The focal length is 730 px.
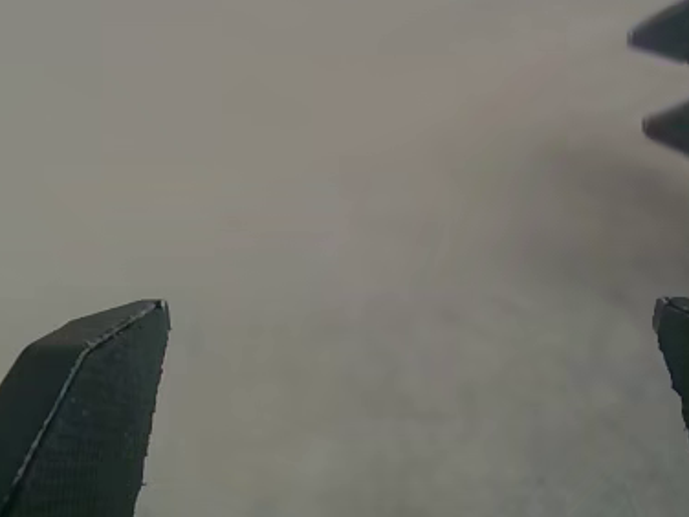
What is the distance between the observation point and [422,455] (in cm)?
18.7

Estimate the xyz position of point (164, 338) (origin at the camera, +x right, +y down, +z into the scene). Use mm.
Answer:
(-25, 11, 101)

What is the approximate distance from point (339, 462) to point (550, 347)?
77mm

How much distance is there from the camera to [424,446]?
0.621ft

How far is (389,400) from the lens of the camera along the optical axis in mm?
200

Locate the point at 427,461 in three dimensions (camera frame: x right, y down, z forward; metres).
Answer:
(0.021, 0.052, 0.186)

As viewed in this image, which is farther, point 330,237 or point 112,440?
point 330,237

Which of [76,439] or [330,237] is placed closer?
[76,439]

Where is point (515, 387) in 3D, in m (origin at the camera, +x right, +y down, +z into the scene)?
(0.049, 0.037, 0.207)

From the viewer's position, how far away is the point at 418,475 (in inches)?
7.19

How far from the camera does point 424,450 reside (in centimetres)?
18.8

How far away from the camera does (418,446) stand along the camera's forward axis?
0.621 ft

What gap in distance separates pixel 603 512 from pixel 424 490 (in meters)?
0.045

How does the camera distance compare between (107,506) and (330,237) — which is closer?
(107,506)

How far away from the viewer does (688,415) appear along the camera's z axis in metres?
0.094

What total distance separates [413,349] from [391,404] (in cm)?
2.2

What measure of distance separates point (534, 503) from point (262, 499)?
6.7cm

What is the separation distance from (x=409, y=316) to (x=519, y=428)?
4.9 centimetres

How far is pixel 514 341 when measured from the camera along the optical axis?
22.0 centimetres

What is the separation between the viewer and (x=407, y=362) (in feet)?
0.692

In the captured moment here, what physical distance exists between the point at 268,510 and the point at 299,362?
0.048 meters
